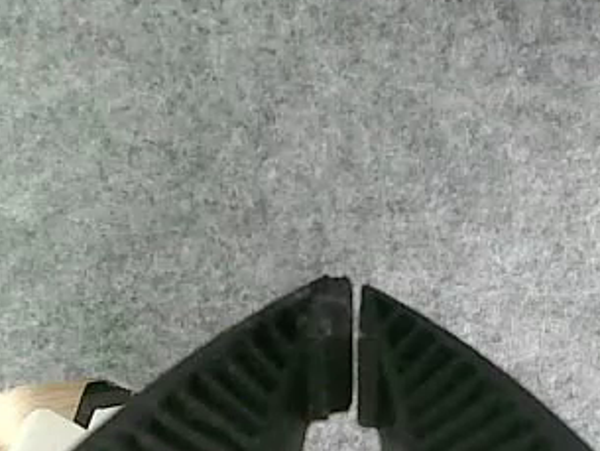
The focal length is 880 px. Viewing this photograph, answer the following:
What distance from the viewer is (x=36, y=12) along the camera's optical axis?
8.32 inches

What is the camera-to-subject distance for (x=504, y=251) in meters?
0.231

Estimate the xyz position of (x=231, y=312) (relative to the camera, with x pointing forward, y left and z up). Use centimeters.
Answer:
(23.7, 1.8, -2.2)

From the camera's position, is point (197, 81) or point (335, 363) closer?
point (335, 363)

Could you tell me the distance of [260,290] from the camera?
235 mm

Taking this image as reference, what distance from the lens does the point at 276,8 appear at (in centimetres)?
21.0

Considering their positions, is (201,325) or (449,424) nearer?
(449,424)

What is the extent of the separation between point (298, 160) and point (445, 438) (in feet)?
0.426

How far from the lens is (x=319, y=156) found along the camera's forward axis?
22.3cm

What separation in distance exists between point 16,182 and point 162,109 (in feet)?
0.129

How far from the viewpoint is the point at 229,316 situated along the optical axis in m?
0.237

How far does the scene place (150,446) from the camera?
99mm

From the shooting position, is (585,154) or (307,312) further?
(585,154)

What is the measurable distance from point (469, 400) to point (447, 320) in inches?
5.25

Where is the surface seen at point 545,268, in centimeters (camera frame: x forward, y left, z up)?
(23.3, -6.6, -1.2)

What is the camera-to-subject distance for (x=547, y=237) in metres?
0.230

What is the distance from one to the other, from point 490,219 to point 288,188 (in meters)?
0.053

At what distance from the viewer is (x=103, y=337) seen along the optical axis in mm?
238

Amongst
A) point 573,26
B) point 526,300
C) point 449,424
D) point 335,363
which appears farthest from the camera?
point 526,300

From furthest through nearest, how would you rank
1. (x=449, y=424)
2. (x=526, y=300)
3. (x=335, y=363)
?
(x=526, y=300) → (x=335, y=363) → (x=449, y=424)

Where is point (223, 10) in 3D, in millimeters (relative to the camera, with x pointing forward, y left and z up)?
(211, 18, 51)

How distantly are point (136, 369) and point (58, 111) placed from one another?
2.75 inches

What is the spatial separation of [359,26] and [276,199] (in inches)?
1.91
